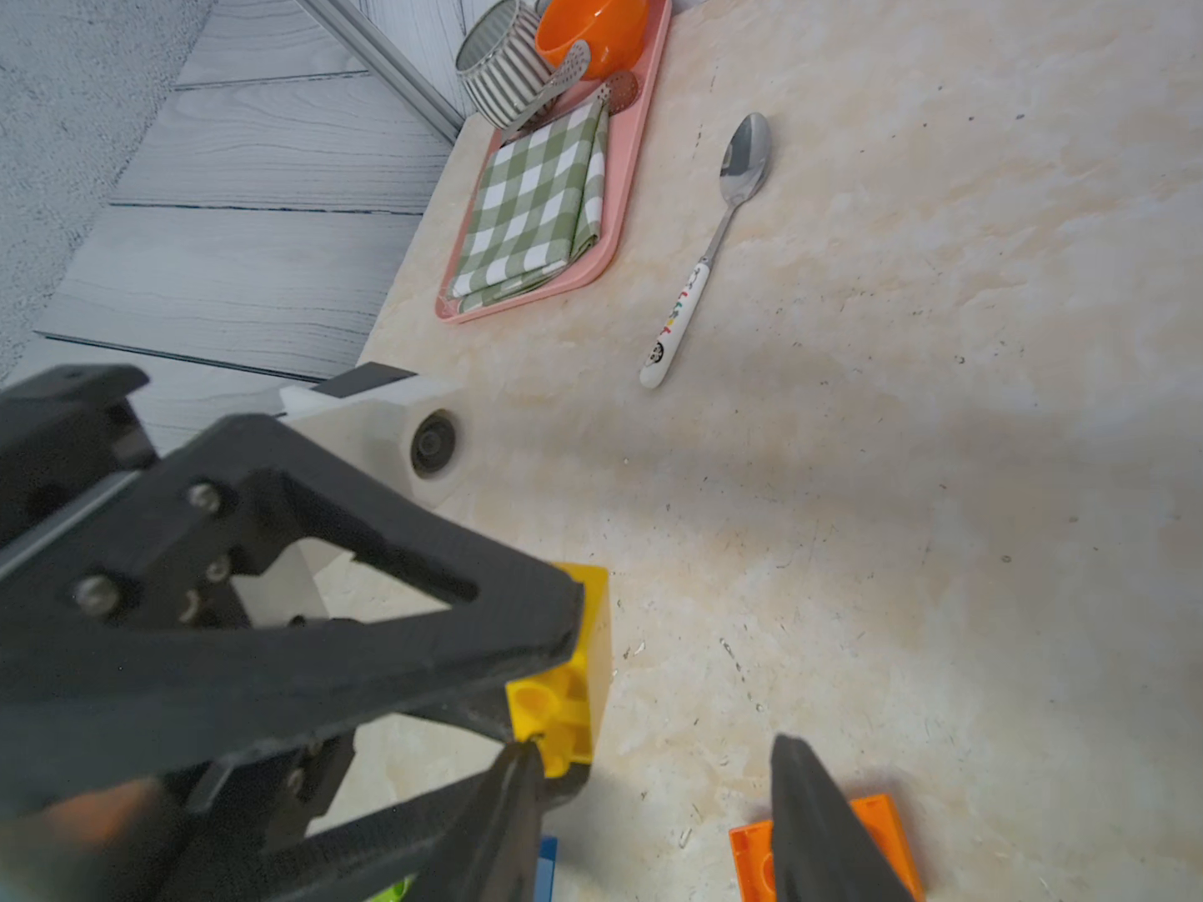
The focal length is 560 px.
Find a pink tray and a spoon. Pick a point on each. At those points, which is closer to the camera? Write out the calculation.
Pink tray: at (627, 125), depth ≈ 46.1 cm
Spoon: at (744, 170), depth ≈ 35.6 cm
Compare the depths: 35.6 < 46.1
Closer: spoon
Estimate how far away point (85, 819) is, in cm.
8.1
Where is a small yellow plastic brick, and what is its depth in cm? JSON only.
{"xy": [554, 702], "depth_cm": 9.3}
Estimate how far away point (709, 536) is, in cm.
28.6
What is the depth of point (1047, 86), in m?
0.275
